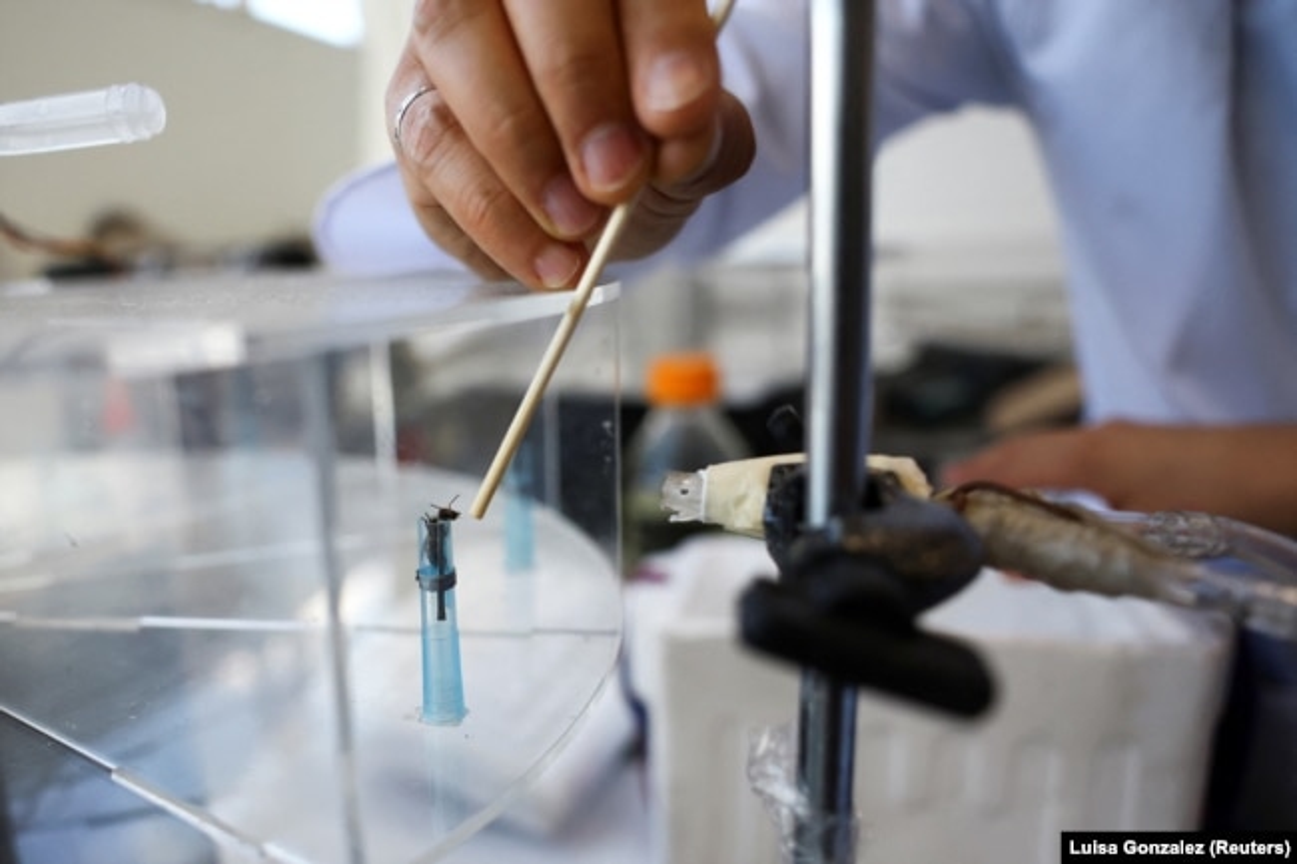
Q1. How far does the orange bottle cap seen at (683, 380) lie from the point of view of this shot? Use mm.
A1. About 564 millimetres.

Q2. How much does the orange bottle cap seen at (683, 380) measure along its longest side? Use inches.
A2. Around 1.4 inches long.

